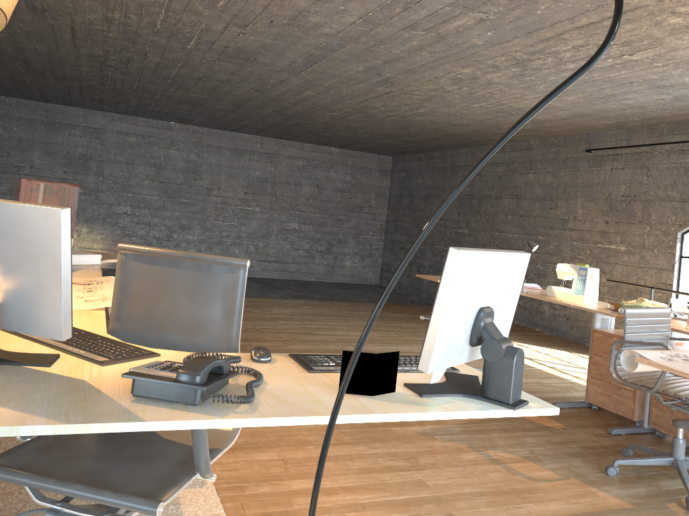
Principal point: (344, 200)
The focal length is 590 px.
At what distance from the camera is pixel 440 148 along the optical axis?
996cm

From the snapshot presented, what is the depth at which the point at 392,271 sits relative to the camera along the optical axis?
11427mm

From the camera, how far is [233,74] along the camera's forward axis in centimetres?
607

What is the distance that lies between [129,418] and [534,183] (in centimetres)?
750

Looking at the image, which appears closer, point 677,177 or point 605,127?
point 677,177

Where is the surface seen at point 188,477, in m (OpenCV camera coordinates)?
(-0.39, 0.69, 1.48)

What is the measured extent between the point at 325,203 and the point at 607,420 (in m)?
7.87

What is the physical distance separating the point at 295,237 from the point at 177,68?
18.4 feet

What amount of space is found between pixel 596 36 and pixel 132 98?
634 cm

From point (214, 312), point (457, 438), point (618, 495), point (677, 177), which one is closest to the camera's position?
point (214, 312)

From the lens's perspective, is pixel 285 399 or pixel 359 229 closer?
pixel 285 399

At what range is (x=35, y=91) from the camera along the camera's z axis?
8481mm

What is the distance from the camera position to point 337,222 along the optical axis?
454 inches

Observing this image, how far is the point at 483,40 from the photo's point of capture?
4.18 m

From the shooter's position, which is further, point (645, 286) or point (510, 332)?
point (510, 332)

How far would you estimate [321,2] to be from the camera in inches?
148

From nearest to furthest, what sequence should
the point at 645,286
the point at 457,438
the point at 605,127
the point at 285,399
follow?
the point at 285,399, the point at 457,438, the point at 645,286, the point at 605,127

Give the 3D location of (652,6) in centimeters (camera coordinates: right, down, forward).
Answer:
(170, -108, 329)

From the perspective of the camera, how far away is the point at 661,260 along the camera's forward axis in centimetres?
611

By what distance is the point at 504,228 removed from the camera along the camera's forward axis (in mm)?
8468

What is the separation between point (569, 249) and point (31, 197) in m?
6.52

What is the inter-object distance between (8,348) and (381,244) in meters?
10.5

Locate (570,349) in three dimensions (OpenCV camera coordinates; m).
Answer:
(2.49, 1.64, 6.54)
